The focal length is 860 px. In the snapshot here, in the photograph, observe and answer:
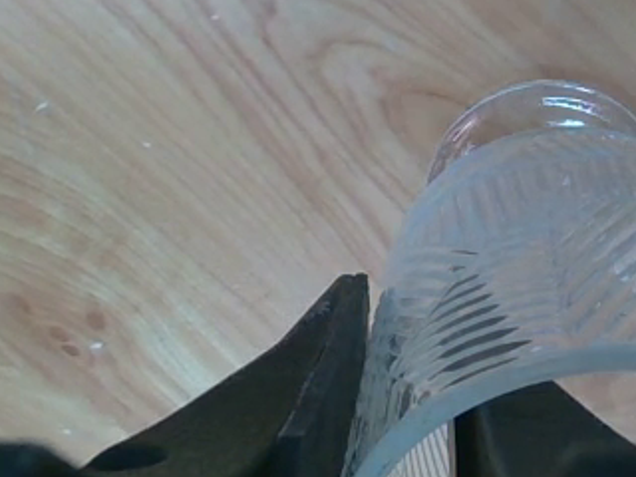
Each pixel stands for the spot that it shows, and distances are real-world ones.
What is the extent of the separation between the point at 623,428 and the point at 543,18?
11.1 cm

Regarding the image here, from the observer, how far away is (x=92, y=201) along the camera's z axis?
21.5 cm

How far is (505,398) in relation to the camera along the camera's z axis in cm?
9.1

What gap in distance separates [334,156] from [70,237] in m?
0.068

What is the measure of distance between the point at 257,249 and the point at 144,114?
4.2 centimetres

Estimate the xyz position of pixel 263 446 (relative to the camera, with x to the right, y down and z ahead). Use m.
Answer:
(-0.005, 0.018, 0.079)

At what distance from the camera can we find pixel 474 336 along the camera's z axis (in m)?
0.099

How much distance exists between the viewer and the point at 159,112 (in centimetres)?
20.3

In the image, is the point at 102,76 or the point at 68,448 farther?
the point at 68,448

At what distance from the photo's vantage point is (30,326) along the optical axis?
230 mm

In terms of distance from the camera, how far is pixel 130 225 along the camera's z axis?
216 millimetres

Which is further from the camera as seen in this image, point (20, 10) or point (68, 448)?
point (68, 448)

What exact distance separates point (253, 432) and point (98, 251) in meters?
0.144

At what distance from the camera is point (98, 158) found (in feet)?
0.688

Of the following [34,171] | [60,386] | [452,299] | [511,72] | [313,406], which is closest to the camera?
[313,406]

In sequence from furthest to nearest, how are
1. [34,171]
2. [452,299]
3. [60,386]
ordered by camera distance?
1. [60,386]
2. [34,171]
3. [452,299]

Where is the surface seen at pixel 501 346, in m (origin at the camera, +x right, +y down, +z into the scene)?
(0.021, 0.012, 0.094)

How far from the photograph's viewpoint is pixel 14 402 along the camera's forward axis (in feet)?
0.787

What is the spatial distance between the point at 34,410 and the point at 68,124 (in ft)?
0.263

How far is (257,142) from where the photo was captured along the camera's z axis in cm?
20.3

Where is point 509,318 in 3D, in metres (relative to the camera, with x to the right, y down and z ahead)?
(0.023, 0.009, 0.100)

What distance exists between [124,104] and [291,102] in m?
0.039

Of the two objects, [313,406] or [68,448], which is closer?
[313,406]
